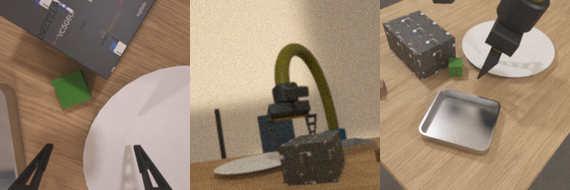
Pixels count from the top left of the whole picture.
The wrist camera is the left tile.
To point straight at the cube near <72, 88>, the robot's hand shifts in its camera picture up.
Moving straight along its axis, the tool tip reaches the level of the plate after 2.7 cm.
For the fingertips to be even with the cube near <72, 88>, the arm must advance 1.9 cm.
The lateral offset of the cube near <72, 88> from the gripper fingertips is 1.9 cm left.
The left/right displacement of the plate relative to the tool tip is 8.6 cm right.
